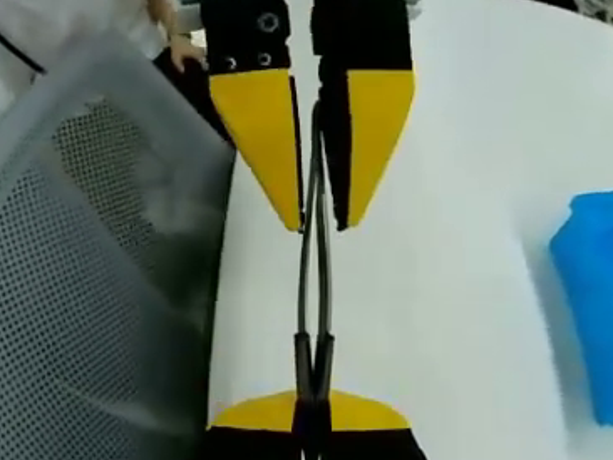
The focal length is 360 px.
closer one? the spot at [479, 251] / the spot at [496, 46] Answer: the spot at [479, 251]
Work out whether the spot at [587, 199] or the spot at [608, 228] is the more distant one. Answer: the spot at [608, 228]
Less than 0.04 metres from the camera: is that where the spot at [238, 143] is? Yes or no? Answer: no
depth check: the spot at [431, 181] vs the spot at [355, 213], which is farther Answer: the spot at [431, 181]
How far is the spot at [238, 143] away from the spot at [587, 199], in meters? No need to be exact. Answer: 0.24 metres
